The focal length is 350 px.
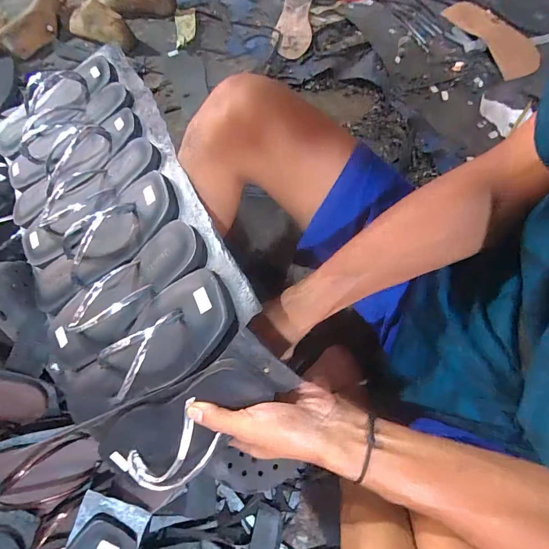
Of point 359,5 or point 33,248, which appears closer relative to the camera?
point 33,248

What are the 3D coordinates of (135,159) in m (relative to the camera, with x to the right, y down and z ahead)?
(-0.177, -0.145, 0.439)

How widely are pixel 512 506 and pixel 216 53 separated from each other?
926 millimetres

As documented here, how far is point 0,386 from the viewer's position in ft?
1.415

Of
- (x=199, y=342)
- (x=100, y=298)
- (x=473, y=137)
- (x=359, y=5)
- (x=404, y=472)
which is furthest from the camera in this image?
(x=359, y=5)

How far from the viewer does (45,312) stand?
43.6 centimetres

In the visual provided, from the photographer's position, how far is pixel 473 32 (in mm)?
850

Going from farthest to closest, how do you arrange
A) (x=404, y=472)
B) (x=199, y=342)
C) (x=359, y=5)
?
(x=359, y=5) → (x=199, y=342) → (x=404, y=472)

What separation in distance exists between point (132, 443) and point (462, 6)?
1.115 m

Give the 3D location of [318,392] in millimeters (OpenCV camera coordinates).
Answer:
(38, 104, 313)

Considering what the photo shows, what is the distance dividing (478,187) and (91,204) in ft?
1.369

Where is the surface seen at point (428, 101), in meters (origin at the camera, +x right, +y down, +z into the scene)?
(0.316, -0.357, 0.767)

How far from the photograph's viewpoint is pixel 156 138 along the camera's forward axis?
456 mm

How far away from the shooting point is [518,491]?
271 millimetres

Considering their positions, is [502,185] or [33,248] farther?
[33,248]

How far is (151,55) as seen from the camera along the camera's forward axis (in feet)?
2.644

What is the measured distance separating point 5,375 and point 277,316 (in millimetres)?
370

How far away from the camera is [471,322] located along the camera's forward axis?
35.5 cm

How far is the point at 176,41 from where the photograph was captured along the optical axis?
0.825 metres

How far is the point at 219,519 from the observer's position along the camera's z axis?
47.3cm

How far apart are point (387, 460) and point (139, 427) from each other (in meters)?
0.239

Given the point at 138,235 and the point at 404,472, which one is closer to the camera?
the point at 404,472

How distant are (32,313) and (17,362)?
0.068 metres
